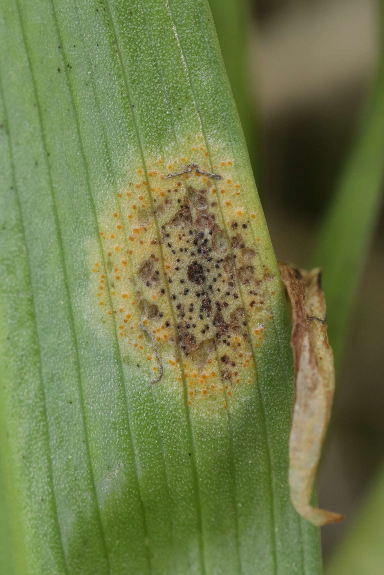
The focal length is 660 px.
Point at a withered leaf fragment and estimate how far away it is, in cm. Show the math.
Position in the image: (309, 387)
Endpoints: (307, 272), (314, 523)
Size in the image = sqrt((314 - 307)^2 + (523 - 272)^2) = 251 px
Physical size: about 1.4 cm
Distance = focal length * physical size / size in the image = 660 * 1.4 / 251 = 3.7 cm
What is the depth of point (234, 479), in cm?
4.0
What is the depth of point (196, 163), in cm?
3.8
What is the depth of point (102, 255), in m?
0.038
